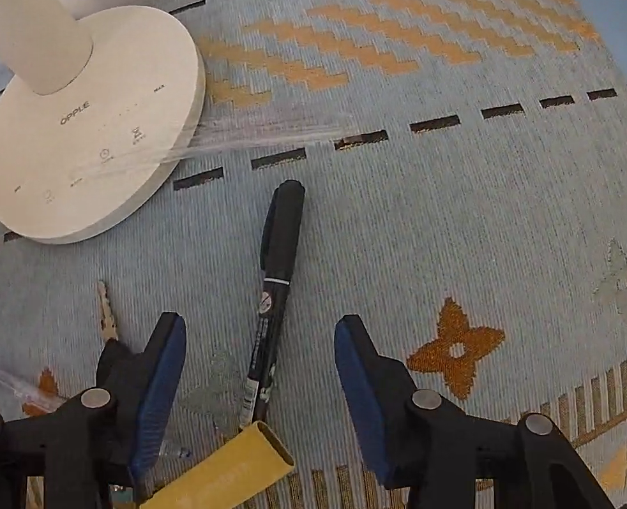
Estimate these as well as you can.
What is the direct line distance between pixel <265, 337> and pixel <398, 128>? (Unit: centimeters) 11.1cm
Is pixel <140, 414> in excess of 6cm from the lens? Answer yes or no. yes
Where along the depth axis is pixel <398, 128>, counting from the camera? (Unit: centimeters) 17.5cm
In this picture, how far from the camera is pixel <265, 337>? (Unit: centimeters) 15.1cm
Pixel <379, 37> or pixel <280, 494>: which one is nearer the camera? pixel <280, 494>
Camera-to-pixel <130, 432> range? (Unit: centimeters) 6.8cm
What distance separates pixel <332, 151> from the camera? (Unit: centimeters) 17.5cm
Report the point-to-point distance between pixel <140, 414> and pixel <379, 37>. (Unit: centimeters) 20.1cm
